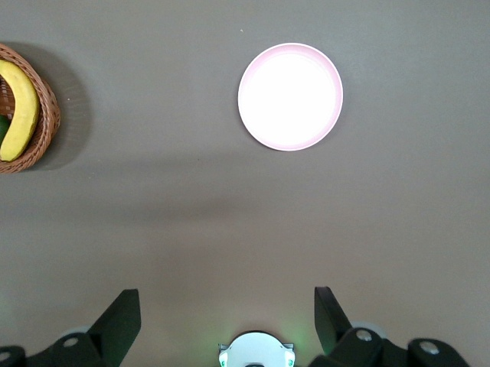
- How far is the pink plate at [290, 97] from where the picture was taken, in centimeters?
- Roughly 56.8 cm from the viewpoint.
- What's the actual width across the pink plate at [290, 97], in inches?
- I'd say 7.8 in.
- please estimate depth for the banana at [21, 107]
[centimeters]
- It's roughly 54.2 cm from the lens.
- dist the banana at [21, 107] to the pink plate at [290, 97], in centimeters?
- Looks like 50.1 cm.
